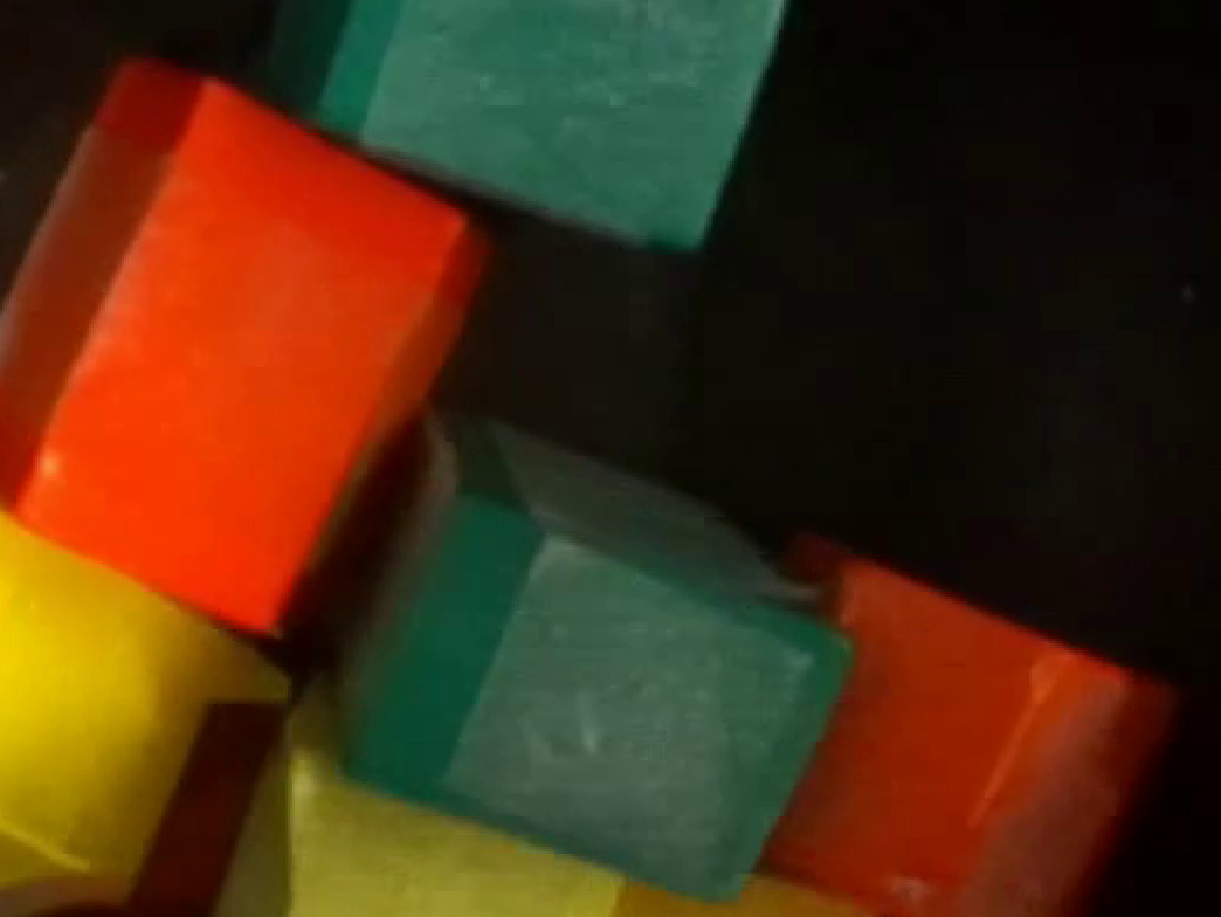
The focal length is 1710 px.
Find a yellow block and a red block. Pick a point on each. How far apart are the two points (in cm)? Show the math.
Yellow block: at (31, 695), depth ≈ 15.4 cm
Red block: at (232, 342), depth ≈ 14.4 cm
Gap across the image ≈ 3.6 cm
Depth gap = 15.4 - 14.4 = 1.0 cm
Total distance = √(gap across the image² + depth gap²) = √(3.6² + 1.0²) = 3.7 cm
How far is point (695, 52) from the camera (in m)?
0.14
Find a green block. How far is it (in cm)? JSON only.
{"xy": [560, 38], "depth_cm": 13.8}
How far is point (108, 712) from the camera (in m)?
0.16
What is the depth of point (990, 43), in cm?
16.6
